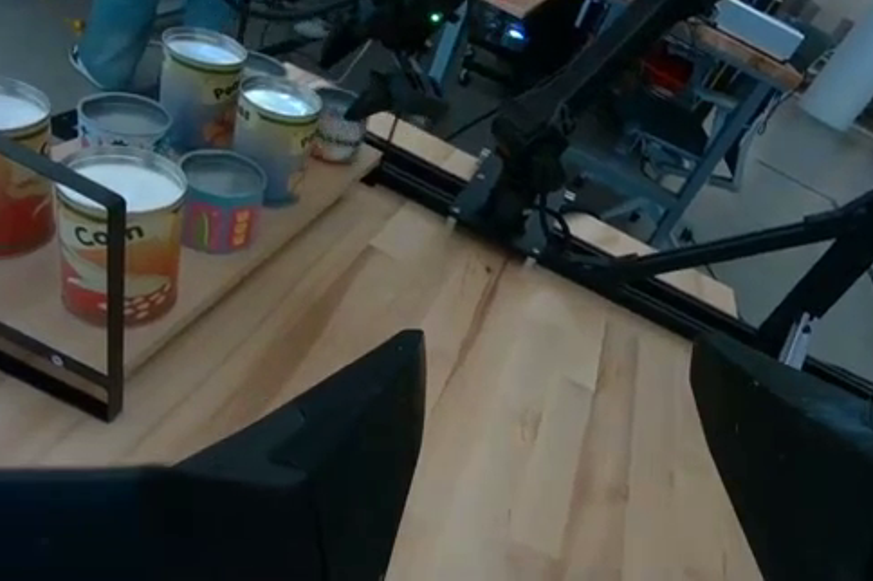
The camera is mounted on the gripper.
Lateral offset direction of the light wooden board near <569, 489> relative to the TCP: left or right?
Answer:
In the photo, the light wooden board near <569, 489> is found to the right of the gripper.
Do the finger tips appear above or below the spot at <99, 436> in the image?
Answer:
In the image, the finger tips are above the spot at <99, 436>.
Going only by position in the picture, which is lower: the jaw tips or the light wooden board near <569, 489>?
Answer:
In the picture, the light wooden board near <569, 489> appears lower than the jaw tips.
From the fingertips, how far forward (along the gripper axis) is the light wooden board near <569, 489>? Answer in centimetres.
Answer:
The light wooden board near <569, 489> lies ahead of the gripper tips, along the gripper axis, by 29.8 centimetres.
